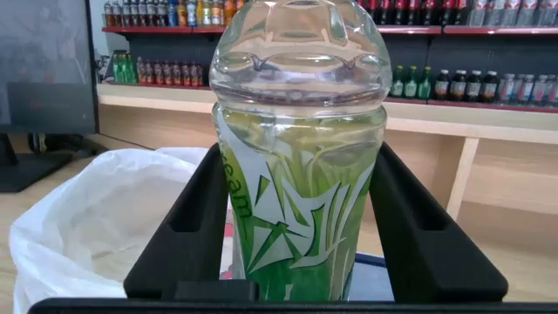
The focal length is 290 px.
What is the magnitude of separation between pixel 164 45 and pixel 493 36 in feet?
7.38

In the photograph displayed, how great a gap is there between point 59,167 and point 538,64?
2.37 meters

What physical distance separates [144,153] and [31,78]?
1.211 feet

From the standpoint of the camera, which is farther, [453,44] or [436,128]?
[453,44]

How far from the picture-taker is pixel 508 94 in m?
1.61

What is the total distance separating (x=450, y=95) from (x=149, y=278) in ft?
6.70

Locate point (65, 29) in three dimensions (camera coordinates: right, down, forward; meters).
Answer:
(-0.427, -0.259, 0.566)

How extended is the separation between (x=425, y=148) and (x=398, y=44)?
1.59 meters

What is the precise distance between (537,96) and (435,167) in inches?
61.77

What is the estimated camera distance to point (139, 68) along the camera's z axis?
6.859ft

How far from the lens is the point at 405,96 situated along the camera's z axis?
181.2 cm

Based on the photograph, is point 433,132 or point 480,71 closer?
point 433,132

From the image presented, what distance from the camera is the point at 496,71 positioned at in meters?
1.75

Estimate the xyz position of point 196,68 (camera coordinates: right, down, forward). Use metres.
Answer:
(-0.589, -0.644, 2.044)

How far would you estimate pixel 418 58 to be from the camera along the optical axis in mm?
1857

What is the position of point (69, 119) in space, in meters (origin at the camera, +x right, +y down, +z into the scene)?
(-0.437, -0.081, 0.589)

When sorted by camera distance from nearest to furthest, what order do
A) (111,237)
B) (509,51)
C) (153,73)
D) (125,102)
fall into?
(111,237), (125,102), (509,51), (153,73)

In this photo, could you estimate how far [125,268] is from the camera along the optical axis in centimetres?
38.6

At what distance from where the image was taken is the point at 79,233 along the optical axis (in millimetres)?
376

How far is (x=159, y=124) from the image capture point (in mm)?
710

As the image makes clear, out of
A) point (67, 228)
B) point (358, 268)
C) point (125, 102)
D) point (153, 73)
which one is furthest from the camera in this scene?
point (153, 73)

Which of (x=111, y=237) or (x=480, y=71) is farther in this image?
(x=480, y=71)

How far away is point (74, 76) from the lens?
578mm
